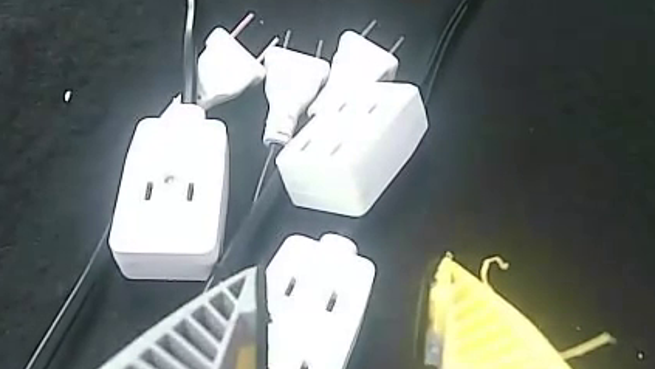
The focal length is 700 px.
Question: Before I do anything, I need to know how wide the long outlet seen at <171, 189> is. Roughly is fine. Spell it out.
Answer: Three centimetres

Question: Between the small outlet seen at <310, 344> and the long outlet seen at <171, 189>, what's the distance? Roughly is fine. Spell it out.
Answer: Six centimetres

Question: Which is nearer in depth, the block outlet seen at <350, 143> or the small outlet seen at <310, 344>?
Answer: The small outlet

